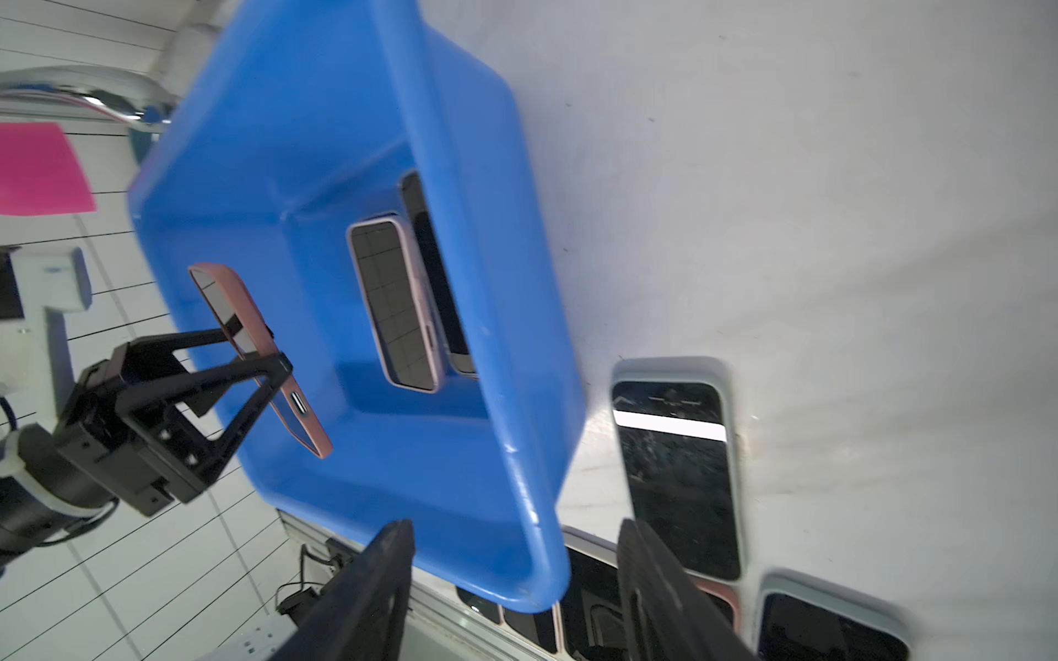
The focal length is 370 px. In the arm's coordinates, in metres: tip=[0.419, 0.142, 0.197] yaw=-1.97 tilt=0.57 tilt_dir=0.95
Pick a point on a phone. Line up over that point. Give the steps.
Phone: at (249, 318)
Going straight down, the gripper lands at: (667, 332)
Gap right in the picture ≈ -0.219 m
Gap up in the picture ≈ 0.009 m
Picture right, in the arm's axes = (cos(yaw), sin(yaw)) = (cos(-1.97), sin(-1.97)) = (-0.389, -0.921)
Picture up, in the arm's axes = (-sin(yaw), cos(yaw)) = (0.921, -0.389)
Move = gap right · picture right + gap up · picture up = -0.219 · (-0.389, -0.921) + 0.009 · (0.921, -0.389) = (0.093, 0.198) m
New position = tip + move = (0.419, 0.142) + (0.093, 0.198) = (0.512, 0.340) m
Length of the move = √(0.093² + 0.198²) = 0.219 m
Already lined up (within 0.02 m)? 0.219 ≥ 0.02, so no
